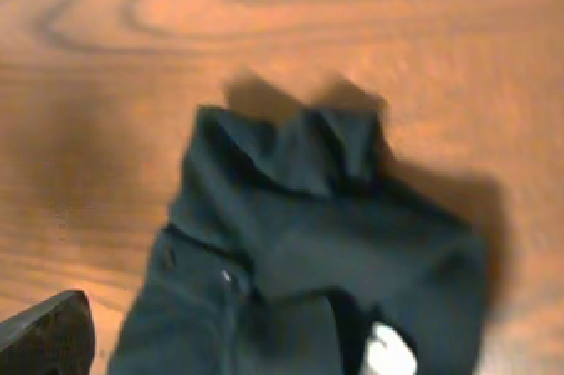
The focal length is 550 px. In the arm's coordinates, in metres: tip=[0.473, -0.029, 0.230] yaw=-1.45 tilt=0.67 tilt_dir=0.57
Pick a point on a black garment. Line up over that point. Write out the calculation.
Black garment: pixel (307, 251)
Spot straight below the gripper: (495, 265)
Gap right in the image ≈ -0.094 m
Gap up in the image ≈ 0.007 m
Image right, in the arm's axes = (cos(yaw), sin(yaw)) = (cos(-1.45), sin(-1.45)) = (0.121, -0.993)
Image up, in the arm's axes = (-sin(yaw), cos(yaw)) = (0.993, 0.121)
Move = gap right × image right + gap up × image up = -0.094 × (0.121, -0.993) + 0.007 × (0.993, 0.121) = (-0.004, 0.094) m
Goal = tip + move = (0.473, -0.029) + (-0.004, 0.094) = (0.469, 0.065) m
Length of the move = √((-0.004)² + 0.094²) = 0.094 m
Lined up before the move (within 0.02 m)? 0.094 ≥ 0.02, so no
